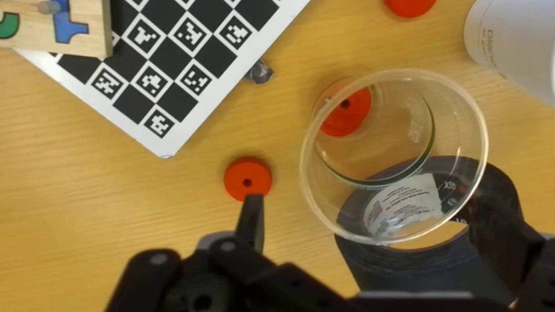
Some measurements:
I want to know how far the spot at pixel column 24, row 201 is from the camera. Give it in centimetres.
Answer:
Around 30.1 centimetres.
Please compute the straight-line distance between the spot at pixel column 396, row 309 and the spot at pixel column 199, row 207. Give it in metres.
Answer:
Around 0.242 metres.
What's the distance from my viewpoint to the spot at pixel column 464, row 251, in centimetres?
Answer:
Around 20.8 centimetres.
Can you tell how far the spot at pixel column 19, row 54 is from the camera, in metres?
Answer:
Around 0.258 metres.
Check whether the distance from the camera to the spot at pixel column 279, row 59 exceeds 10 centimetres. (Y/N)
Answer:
Y.
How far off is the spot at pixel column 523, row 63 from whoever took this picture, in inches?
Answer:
Around 7.9 inches.
